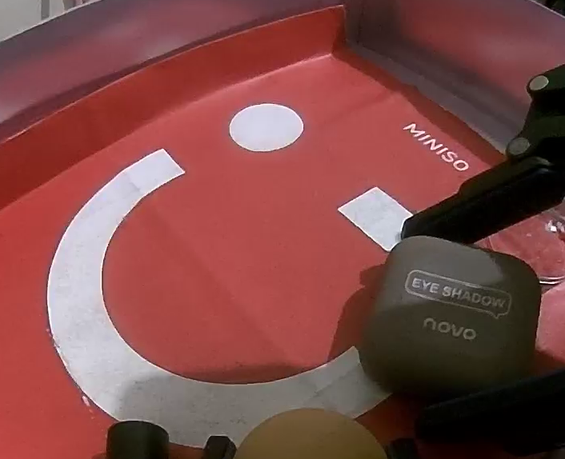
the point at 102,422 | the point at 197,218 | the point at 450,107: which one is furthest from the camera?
the point at 450,107

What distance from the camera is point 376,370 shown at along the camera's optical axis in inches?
4.96

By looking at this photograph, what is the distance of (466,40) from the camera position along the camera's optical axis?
0.731 feet

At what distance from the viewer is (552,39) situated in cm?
18.6

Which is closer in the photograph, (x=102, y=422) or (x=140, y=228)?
(x=102, y=422)

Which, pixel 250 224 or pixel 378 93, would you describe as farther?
pixel 378 93

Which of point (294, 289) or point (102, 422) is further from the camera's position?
point (294, 289)

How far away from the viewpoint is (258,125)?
21.6 cm

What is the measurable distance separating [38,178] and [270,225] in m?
0.101

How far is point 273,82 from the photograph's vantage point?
23.6 centimetres

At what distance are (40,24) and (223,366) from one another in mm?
144

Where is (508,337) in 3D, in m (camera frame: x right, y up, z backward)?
(0.060, -0.027, -0.118)

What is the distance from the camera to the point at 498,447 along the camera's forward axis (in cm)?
11.9

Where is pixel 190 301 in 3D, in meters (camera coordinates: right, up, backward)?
(-0.029, -0.023, -0.155)

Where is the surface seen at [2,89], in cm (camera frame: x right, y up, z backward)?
(-10.7, 5.9, -16.4)

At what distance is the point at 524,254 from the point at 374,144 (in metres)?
0.079

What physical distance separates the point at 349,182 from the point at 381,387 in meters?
0.088

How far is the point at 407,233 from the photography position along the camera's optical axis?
15.1cm

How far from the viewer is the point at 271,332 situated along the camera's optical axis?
147 mm

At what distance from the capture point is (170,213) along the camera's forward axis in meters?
0.182

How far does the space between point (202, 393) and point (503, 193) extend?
0.104 metres

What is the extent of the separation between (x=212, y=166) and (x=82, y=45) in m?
0.075

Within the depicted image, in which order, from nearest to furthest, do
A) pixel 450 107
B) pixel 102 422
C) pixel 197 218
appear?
pixel 102 422
pixel 197 218
pixel 450 107
